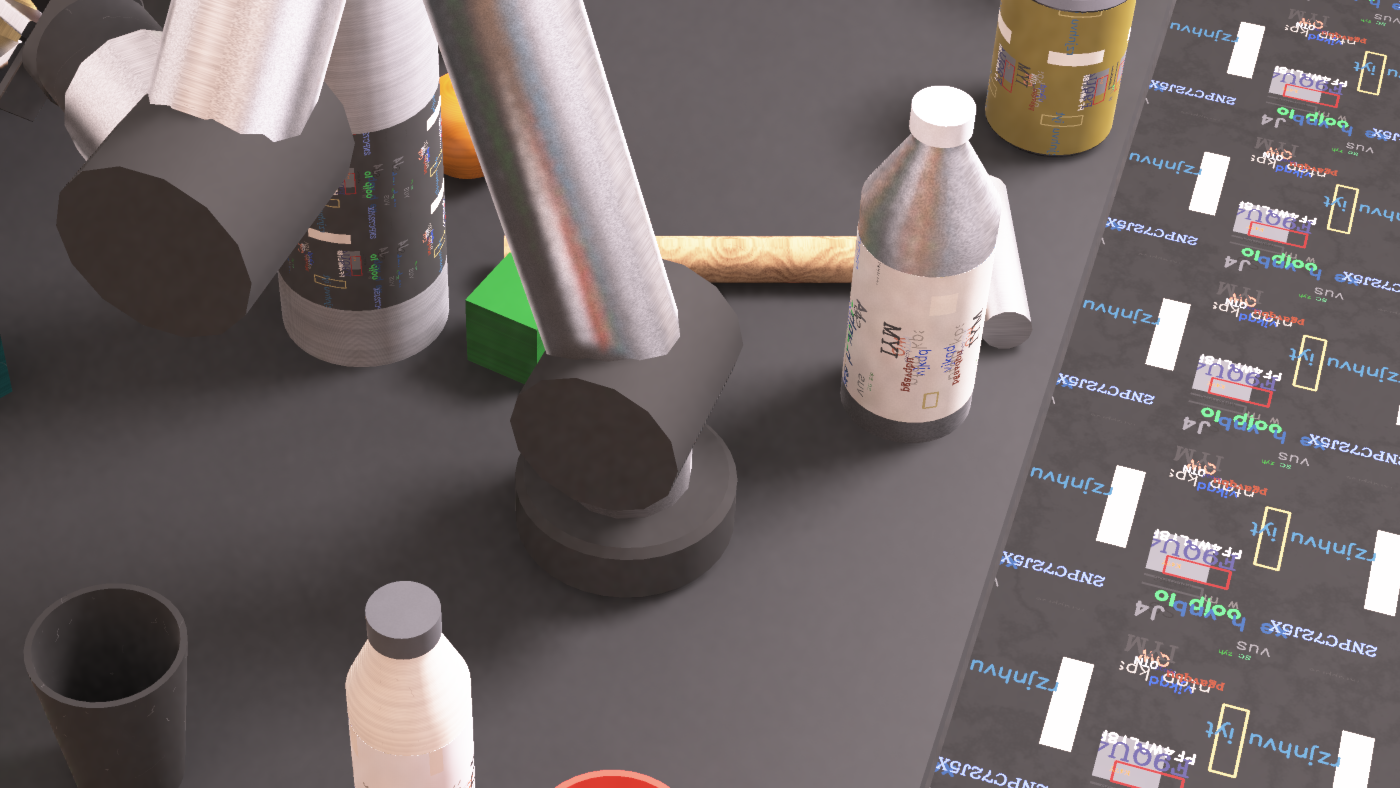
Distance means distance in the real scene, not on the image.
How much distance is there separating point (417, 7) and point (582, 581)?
0.281 metres

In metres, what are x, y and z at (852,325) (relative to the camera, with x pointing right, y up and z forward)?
(0.076, 0.034, 1.290)

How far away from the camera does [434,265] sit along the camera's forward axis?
1.322m

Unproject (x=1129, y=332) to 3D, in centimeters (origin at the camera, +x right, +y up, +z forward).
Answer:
(42.6, 6.1, 256.1)

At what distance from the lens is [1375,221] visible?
8.841ft

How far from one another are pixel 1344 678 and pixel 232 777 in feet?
4.434

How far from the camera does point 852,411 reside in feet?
4.335

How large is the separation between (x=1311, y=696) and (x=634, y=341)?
4.130 feet

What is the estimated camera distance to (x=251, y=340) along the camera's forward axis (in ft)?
4.429

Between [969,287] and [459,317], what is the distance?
0.934 feet

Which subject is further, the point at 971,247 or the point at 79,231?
the point at 971,247

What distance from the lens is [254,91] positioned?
0.965m

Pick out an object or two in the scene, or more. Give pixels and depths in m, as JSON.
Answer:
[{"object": "bottle", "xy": [409, 696], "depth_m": 1.034}]

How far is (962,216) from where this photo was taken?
121.9 centimetres

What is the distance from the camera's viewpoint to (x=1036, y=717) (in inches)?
87.23

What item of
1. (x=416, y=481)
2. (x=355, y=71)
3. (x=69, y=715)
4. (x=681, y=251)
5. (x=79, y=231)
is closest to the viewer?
(x=79, y=231)

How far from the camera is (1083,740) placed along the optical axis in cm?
220.0

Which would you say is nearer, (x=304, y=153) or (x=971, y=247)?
(x=304, y=153)
